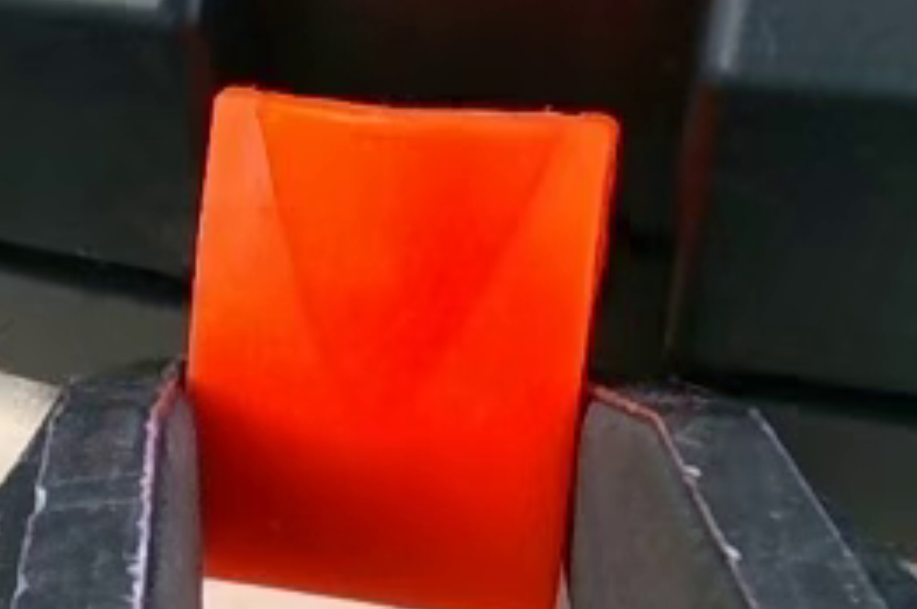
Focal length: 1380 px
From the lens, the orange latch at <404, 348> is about 101 millimetres away.
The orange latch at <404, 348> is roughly 30 millimetres across.
